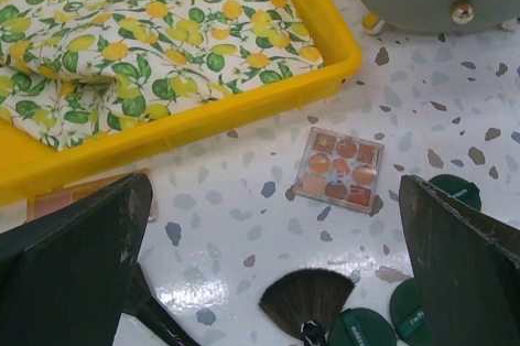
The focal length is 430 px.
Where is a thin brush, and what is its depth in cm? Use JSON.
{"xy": [304, 302], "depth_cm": 33.0}
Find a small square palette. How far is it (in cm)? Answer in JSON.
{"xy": [338, 173], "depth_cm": 38.3}
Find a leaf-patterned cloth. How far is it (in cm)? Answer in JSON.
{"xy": [106, 52], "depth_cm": 37.0}
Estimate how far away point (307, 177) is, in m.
0.38
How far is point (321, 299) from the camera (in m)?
0.33
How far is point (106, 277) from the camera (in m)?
0.11
